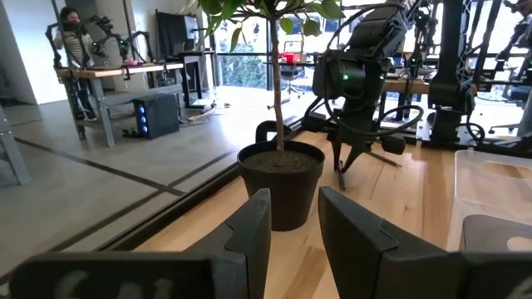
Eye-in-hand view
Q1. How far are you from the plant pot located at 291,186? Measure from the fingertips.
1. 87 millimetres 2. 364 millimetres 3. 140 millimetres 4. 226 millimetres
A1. 4.

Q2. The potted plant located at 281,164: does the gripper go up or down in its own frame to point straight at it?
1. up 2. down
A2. 2.

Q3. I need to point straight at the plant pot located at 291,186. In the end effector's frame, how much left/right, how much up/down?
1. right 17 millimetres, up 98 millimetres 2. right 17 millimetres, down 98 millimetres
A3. 2.

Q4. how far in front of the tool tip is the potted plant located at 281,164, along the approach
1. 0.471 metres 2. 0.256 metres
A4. 2.

